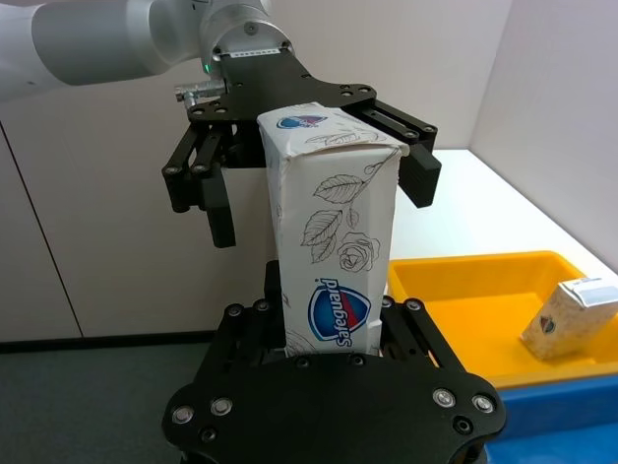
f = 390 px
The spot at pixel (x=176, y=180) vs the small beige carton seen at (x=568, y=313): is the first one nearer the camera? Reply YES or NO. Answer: YES
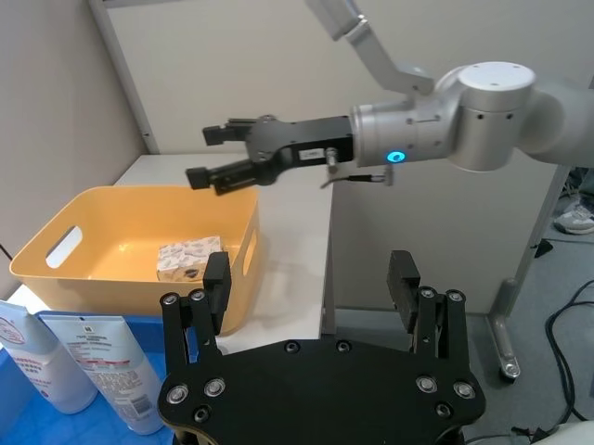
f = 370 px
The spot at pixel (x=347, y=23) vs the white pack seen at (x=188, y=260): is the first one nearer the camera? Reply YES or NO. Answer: YES
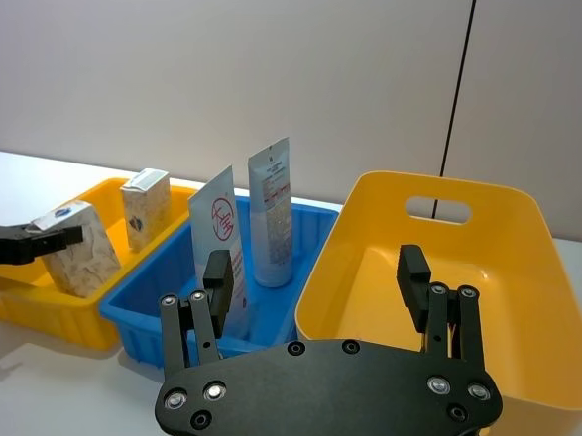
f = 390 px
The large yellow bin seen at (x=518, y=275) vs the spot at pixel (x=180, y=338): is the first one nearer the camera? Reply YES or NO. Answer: NO
